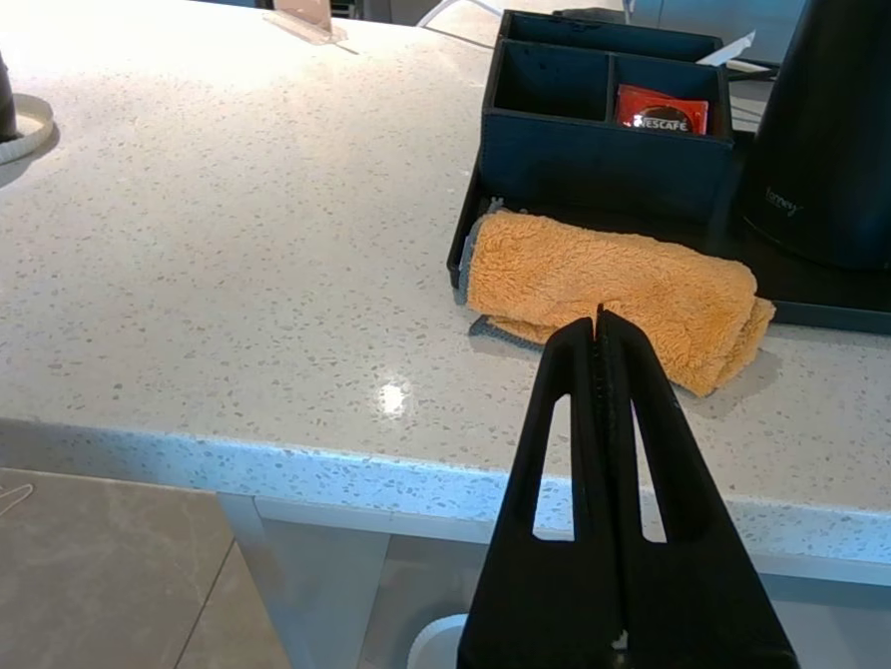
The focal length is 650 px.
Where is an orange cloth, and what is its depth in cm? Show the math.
Location: (552, 268)
Endpoints: (473, 250), (760, 342)
Apparent size = sqrt((760 - 473)**2 + (342 - 250)**2) = 301 px
Physical size ~ 15.2 cm
Distance = focal length * physical size / apparent size = 650 * 15.2 / 301 = 32.8 cm
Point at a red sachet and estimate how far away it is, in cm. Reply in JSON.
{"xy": [649, 111], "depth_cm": 45.0}
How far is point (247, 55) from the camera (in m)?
0.57
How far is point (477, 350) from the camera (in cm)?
33.3
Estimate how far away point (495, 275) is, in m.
0.32
